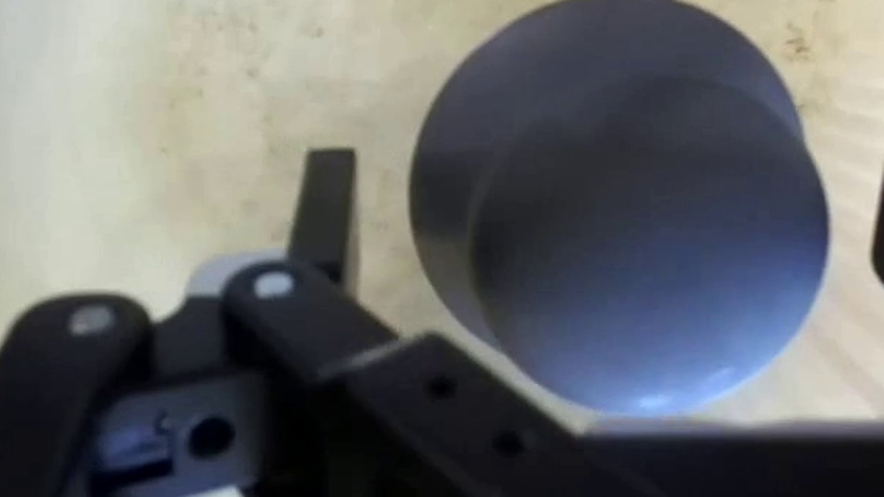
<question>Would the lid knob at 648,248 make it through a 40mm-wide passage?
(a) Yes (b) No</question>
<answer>(b) No</answer>
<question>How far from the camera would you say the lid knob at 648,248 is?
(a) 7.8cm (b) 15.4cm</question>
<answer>(b) 15.4cm</answer>
